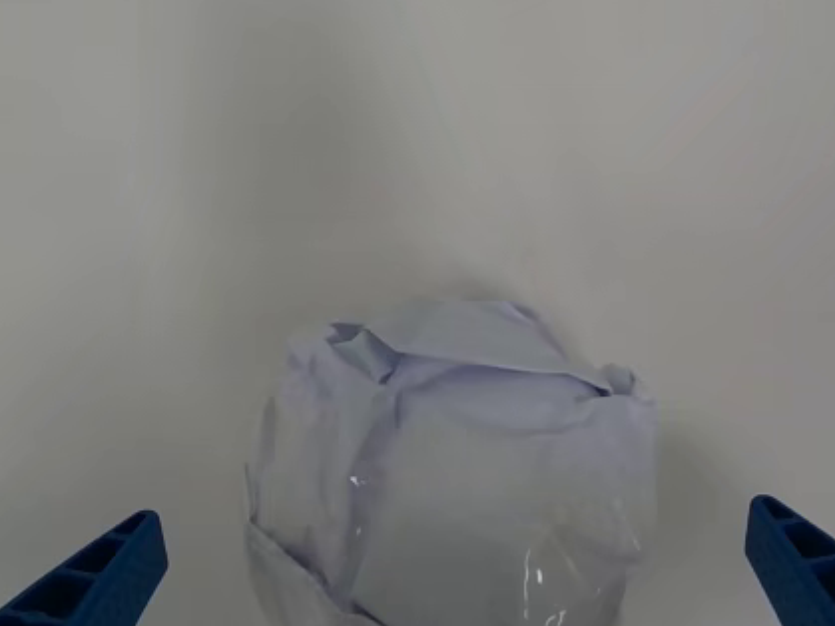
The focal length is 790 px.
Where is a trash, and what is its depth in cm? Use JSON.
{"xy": [447, 541], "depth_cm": 11.4}
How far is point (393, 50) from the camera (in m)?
0.18
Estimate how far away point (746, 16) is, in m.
0.19
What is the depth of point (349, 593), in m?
0.11
